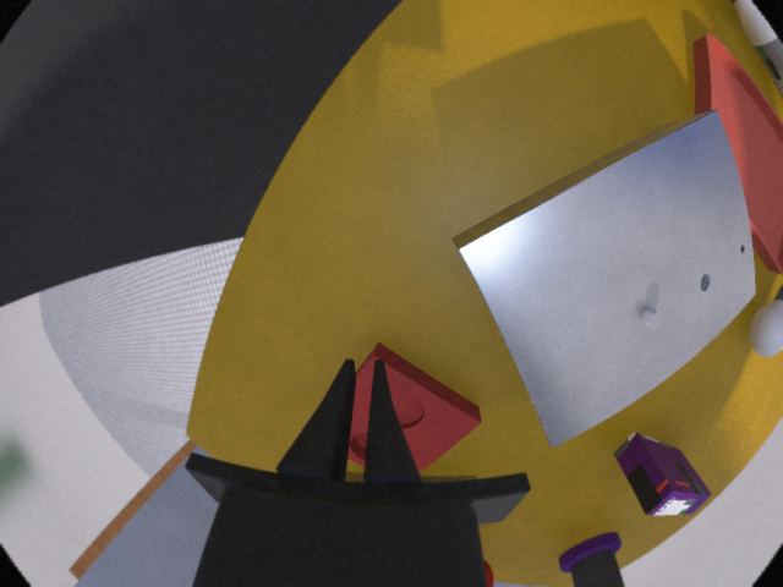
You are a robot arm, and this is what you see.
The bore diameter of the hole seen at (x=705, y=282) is 0.009 meters.
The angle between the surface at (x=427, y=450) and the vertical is 90°.
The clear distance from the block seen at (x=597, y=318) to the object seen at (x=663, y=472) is 0.091 meters.
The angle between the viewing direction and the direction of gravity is 18°.
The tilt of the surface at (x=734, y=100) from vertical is 90°.
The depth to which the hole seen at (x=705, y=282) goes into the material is 0.005 meters.
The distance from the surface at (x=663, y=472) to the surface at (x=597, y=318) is 0.158 meters.
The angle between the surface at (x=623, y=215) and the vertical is 90°.
